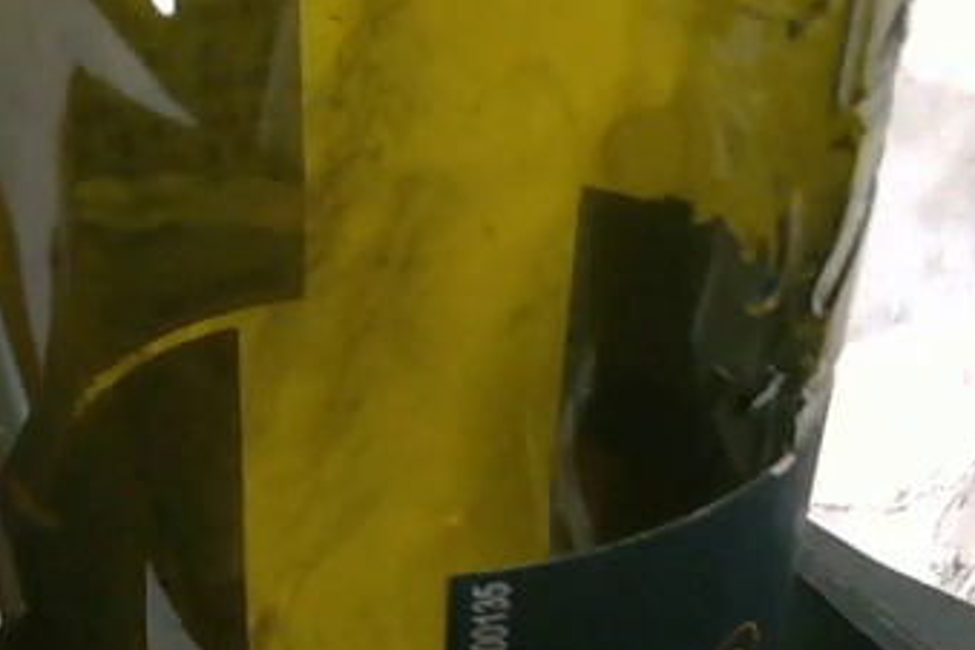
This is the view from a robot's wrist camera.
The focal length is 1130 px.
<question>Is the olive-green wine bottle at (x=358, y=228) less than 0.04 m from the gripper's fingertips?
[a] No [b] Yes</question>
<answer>[a] No</answer>
